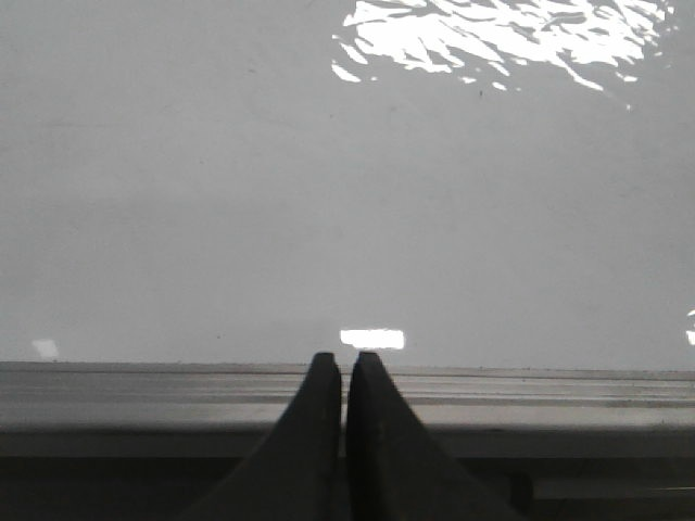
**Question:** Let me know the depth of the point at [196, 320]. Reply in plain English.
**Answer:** The camera is separated from the point at [196, 320] by 8.2 inches.

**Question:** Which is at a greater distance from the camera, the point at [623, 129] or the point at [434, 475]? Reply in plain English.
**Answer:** In terms of distance to the camera, between the point at [623, 129] and the point at [434, 475] the larger belongs to the point at [623, 129].

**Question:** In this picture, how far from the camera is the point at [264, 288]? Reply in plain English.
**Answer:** From where the picture was taken, the point at [264, 288] is about 8.4 inches away.

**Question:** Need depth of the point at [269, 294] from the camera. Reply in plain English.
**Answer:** The depth at the point at [269, 294] is 8.4 inches.

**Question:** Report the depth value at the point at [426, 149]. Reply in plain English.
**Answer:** The point at [426, 149] appears at a camera distance of 9.2 inches.

